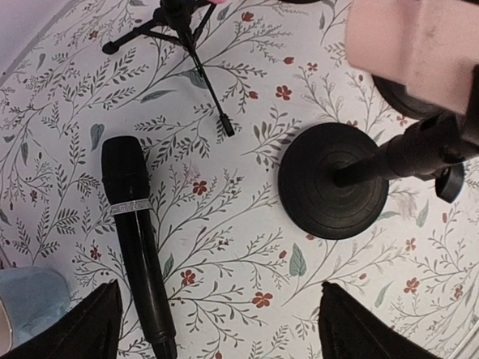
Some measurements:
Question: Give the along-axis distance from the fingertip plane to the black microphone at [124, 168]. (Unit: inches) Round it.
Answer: 6in.

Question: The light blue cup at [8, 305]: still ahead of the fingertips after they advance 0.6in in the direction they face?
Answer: Yes.

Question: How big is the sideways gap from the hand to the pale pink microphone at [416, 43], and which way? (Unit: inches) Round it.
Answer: Right: 2in.

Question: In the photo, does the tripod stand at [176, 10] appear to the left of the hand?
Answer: Yes.

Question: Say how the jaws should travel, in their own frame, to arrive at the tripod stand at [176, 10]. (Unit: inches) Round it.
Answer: Left: 1in, up: 4in and forward: 7in.

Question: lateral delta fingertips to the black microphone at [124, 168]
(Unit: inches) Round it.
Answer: Left: 3in.

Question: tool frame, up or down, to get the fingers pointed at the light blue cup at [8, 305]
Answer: Down.

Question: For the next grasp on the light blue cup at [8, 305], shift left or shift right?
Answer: Left.

